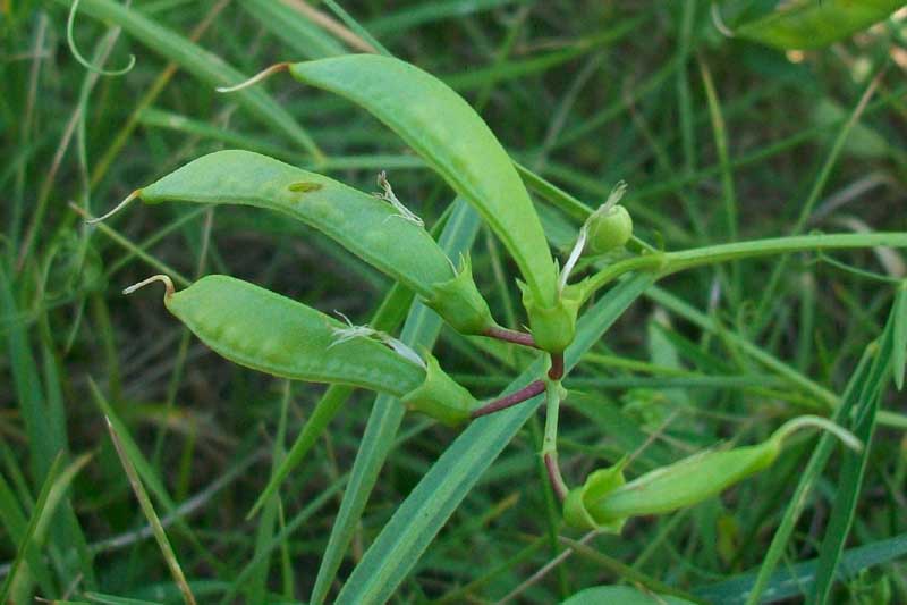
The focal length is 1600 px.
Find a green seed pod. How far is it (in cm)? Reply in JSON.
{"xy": [335, 221], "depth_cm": 13.9}
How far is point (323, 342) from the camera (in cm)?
14.0
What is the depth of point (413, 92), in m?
0.133
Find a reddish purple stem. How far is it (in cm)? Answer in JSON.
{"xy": [510, 400], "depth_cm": 14.0}
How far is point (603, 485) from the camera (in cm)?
13.0
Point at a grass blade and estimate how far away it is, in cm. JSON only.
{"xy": [854, 467], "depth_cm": 16.1}
